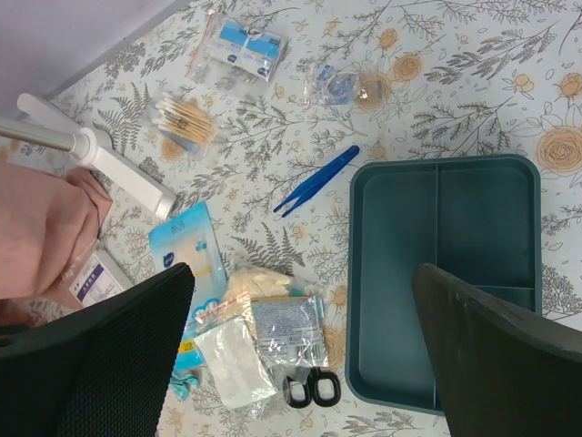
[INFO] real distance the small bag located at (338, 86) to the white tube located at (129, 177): 289 mm.
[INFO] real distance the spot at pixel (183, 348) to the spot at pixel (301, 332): 154 mm.
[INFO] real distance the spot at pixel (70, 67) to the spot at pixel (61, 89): 45 mm.
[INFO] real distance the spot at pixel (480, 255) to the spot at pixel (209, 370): 319 mm.
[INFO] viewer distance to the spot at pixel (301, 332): 390 mm.
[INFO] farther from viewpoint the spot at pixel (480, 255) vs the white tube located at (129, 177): The white tube located at (129, 177).
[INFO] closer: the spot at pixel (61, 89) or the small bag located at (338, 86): The small bag located at (338, 86).
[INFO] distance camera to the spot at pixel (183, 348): 455 mm.
